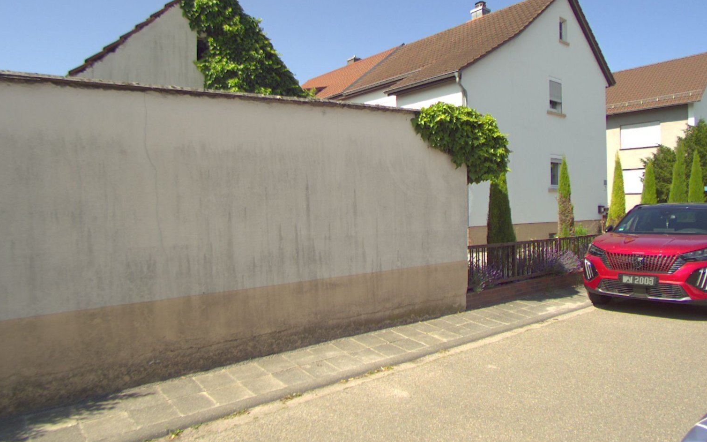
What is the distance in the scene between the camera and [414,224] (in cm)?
605

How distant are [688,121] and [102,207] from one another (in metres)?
32.4

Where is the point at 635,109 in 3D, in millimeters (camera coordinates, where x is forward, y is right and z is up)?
(29404, 17599, 6734)

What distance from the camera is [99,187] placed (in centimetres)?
370

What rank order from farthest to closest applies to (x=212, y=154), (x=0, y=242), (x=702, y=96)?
(x=702, y=96) → (x=212, y=154) → (x=0, y=242)

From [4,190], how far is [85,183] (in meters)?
0.53

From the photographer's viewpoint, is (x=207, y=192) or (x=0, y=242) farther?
(x=207, y=192)

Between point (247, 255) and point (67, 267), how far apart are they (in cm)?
154

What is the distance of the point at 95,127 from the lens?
3.66m

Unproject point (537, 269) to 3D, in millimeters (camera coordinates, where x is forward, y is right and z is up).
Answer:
(8292, 3205, -802)

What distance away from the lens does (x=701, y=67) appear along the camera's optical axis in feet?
95.1

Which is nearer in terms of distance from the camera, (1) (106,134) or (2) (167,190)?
(1) (106,134)

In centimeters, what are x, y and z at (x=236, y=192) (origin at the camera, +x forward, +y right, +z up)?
(447, -114, 27)

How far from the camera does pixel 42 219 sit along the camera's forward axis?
3453 mm

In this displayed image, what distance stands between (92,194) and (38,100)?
78 cm

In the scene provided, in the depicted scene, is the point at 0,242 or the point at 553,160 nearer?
the point at 0,242

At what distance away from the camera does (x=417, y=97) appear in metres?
14.7

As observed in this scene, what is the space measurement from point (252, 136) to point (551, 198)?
14320 millimetres

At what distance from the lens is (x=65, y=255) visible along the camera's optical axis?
140 inches

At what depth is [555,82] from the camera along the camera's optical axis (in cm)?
1680

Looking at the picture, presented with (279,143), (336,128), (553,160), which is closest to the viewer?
(279,143)

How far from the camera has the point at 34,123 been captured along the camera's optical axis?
340 centimetres

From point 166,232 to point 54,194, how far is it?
912 millimetres
